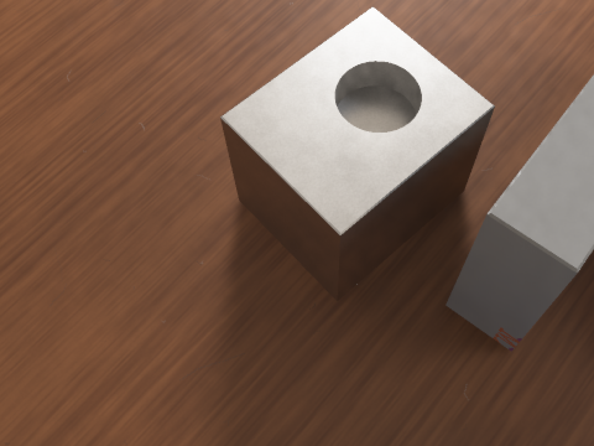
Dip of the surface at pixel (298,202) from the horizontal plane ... 89°
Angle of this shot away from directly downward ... 26°
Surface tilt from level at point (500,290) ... 90°
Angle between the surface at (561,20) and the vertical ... 90°
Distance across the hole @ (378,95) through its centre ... 1.2 in
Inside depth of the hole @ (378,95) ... 0.6 in
